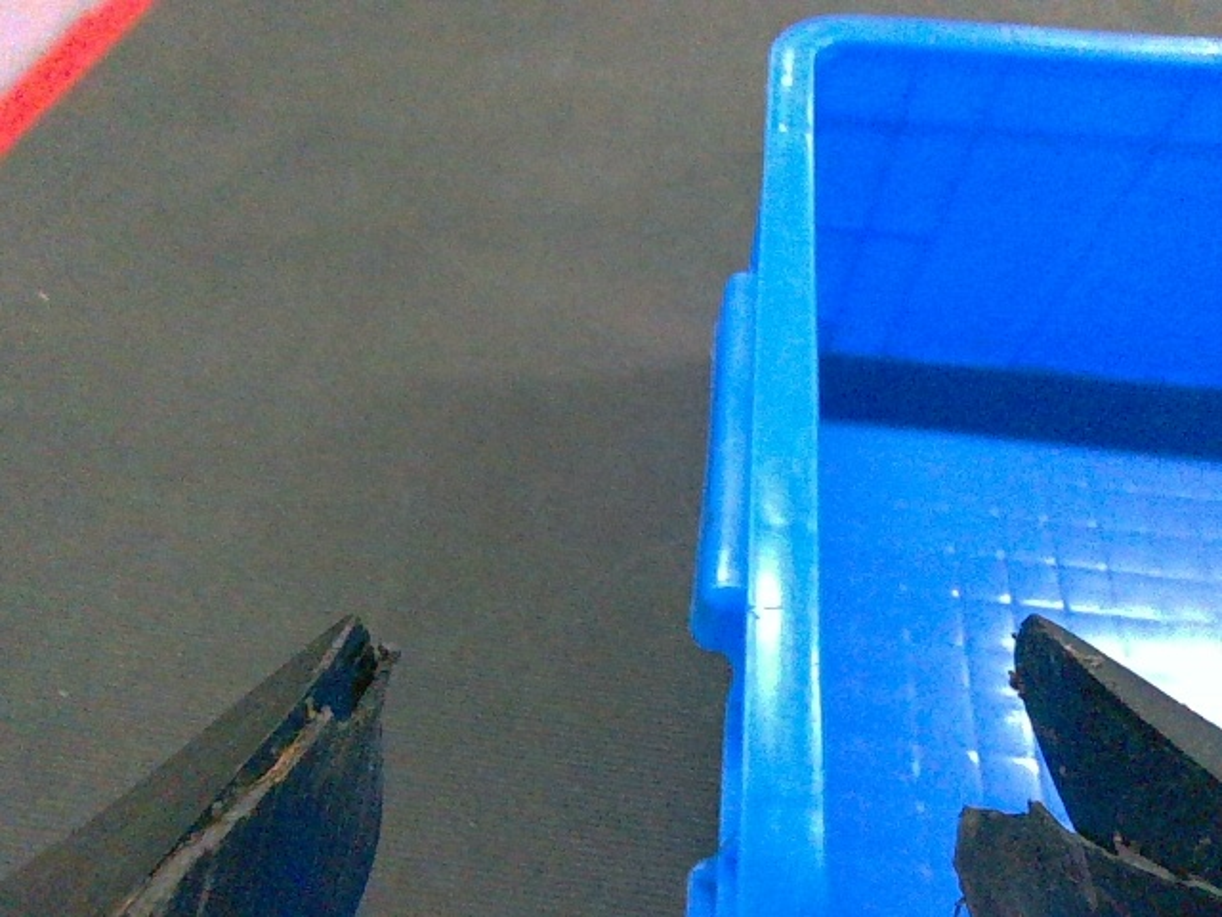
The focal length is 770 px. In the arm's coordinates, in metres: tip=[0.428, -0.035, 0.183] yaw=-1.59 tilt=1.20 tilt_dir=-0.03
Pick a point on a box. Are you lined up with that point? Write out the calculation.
Box: at (965, 440)
Where the gripper would land if lowered straight down: (656, 914)
Gap right in the picture ~ 0.154 m
Gap up in the picture ~ 0.193 m
Picture right, in the arm's axes = (cos(yaw), sin(yaw)) = (cos(-1.59), sin(-1.59)) = (-0.019, -1.000)
Picture up, in the arm's axes = (-sin(yaw), cos(yaw)) = (1.000, -0.019)
Move = gap right * picture right + gap up * picture up = 0.154 * (-0.019, -1.000) + 0.193 * (1.000, -0.019) = (0.190, -0.158) m
Target = tip + move = (0.428, -0.035) + (0.190, -0.158) = (0.618, -0.193) m
Length of the move = sqrt(0.190**2 + (-0.158)**2) = 0.247 m
Lined up (within 0.02 m)? 0.247 >= 0.02, so no
